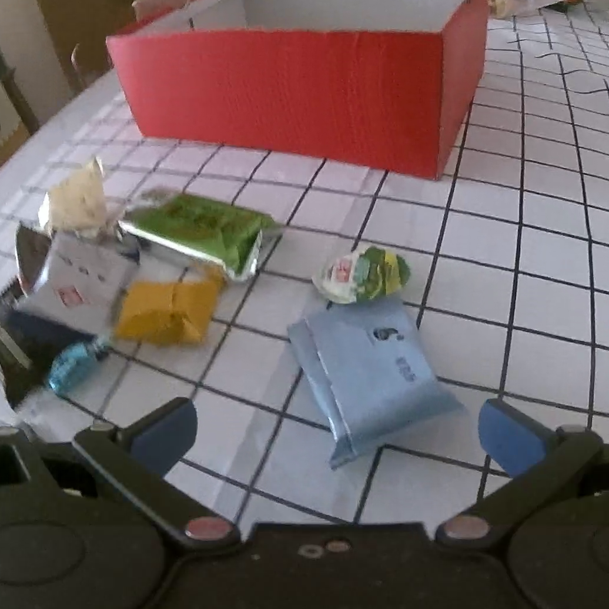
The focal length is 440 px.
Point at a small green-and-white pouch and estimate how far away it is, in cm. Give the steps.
Pixel: (362, 273)
Endpoints: (314, 285), (407, 264)
Size in pixels = √((407 - 314)² + (285 - 264)²) = 95 px
Real size ≈ 5.0 cm
Distance = focal length · real size / size in pixels = 440 · 5.0 / 95 = 23.2 cm
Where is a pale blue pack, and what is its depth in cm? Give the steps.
Pixel: (378, 370)
Endpoints: (313, 395), (420, 342)
Size in pixels = √((420 - 313)² + (395 - 342)²) = 119 px
Real size ≈ 5.2 cm
Distance = focal length · real size / size in pixels = 440 · 5.2 / 119 = 19.2 cm
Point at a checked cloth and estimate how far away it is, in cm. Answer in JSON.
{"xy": [584, 228], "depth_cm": 24.8}
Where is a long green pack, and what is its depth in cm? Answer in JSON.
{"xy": [201, 228], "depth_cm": 24.7}
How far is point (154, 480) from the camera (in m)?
0.067
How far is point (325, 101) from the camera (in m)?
0.260
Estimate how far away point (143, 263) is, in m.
0.262
